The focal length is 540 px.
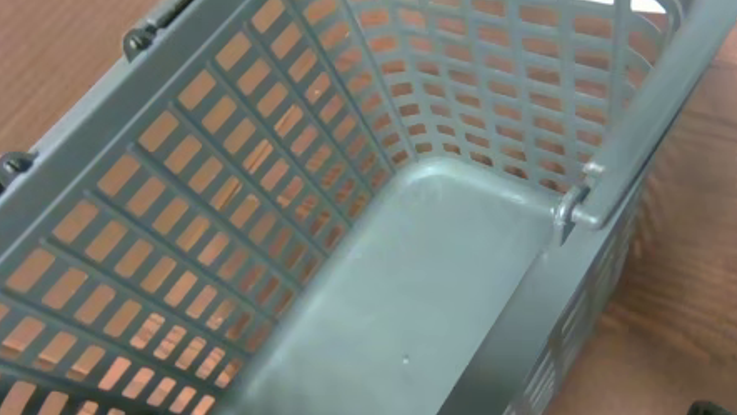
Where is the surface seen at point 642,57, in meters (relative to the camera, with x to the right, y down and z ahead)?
(0.145, -0.079, 0.277)

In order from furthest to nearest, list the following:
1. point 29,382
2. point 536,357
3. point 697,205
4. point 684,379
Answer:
point 697,205, point 684,379, point 29,382, point 536,357

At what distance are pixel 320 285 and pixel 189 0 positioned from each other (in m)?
0.257

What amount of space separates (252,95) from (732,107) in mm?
422

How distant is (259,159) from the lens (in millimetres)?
414

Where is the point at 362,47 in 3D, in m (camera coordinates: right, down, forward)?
(-0.003, -0.123, 0.428)

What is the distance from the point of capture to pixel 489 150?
0.463 m

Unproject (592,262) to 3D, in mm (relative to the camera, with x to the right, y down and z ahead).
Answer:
(69, 17, 160)

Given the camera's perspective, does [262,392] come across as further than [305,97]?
Yes

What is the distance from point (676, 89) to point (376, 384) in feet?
1.110

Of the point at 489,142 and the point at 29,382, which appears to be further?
the point at 489,142

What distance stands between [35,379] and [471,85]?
1.134 feet

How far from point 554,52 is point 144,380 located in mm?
381

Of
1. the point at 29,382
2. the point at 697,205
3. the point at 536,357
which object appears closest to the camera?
the point at 536,357

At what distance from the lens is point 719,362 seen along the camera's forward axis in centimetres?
36.7

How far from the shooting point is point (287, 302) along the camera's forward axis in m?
0.486

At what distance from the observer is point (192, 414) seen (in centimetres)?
45.2

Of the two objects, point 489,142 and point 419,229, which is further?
point 419,229

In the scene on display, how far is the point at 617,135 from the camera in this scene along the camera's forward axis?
6.63 inches

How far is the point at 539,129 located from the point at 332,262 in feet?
0.723

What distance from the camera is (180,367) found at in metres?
0.440

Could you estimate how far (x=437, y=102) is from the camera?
1.477 feet

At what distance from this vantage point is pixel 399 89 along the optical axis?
0.461 meters
